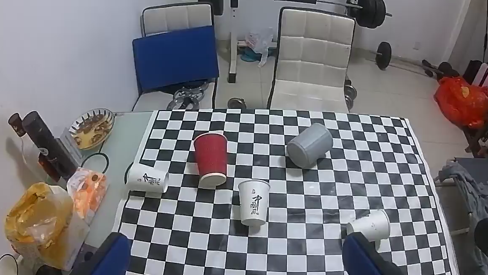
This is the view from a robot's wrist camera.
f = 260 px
Q1. If motion from the red cup at pixel (210, 144)'s position to the grey cup at pixel (313, 142)'s position continued one more equal step, would it end up to the right or left of the grey cup at pixel (313, 142)?
A1. Right

Q2. Should a gripper that must stay clear of the grey cup at pixel (313, 142) avoid moving right from the red cup at pixel (210, 144), as seen by the camera?
A2. Yes

Q3. In standard image coordinates, where y grows downward, which of the grey cup at pixel (313, 142) or the white printed cup at pixel (254, 192) has the larger y value?
A3. The white printed cup

